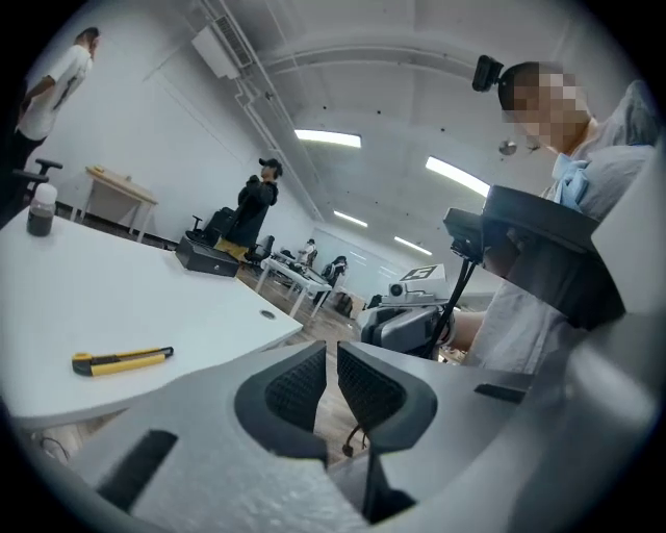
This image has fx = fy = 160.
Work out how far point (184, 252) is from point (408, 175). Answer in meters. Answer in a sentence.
The Euclidean distance from point (184, 252) to point (408, 175) measures 3.630 m.
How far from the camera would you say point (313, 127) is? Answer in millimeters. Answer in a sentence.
The camera sees point (313, 127) at a depth of 2589 mm.
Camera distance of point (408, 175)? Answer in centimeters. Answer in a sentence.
The distance between the lens and point (408, 175) is 278.2 cm.
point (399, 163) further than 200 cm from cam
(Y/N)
Y
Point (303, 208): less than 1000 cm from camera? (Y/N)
Y
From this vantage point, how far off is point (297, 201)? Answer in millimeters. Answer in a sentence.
Along the camera's viewing axis, point (297, 201) is 4694 mm out.
